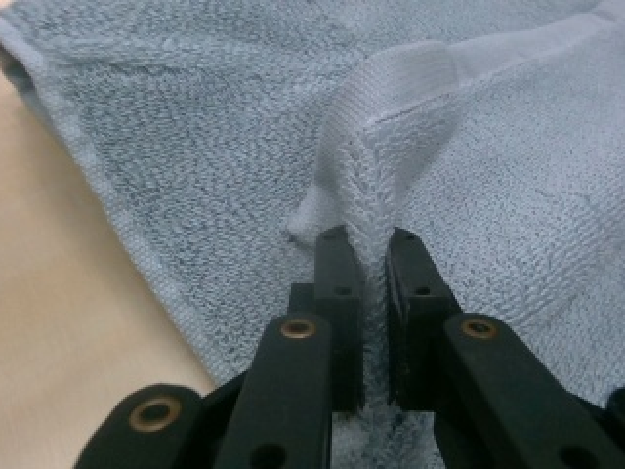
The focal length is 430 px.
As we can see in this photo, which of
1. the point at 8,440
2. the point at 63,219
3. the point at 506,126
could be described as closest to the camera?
the point at 8,440

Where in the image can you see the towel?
(377, 186)

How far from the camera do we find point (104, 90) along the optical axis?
0.408 ft

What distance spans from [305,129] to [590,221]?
10.2 centimetres

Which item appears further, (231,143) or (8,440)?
(231,143)

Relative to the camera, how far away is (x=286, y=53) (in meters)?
0.17

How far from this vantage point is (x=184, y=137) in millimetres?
127

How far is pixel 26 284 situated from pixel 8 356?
0.02 meters

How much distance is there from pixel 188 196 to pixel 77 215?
0.03 metres

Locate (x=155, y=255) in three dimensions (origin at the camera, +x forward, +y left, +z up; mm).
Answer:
(99, 36, -5)

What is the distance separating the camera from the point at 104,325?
0.355ft

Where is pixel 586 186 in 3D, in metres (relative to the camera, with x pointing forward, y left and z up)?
(0.157, -0.104, 0.018)

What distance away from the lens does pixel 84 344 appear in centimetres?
10.5

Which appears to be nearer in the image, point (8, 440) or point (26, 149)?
point (8, 440)

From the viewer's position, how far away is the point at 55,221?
0.12 m

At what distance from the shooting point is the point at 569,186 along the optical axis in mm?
155

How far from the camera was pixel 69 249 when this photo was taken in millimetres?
117

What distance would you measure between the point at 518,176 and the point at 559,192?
15mm
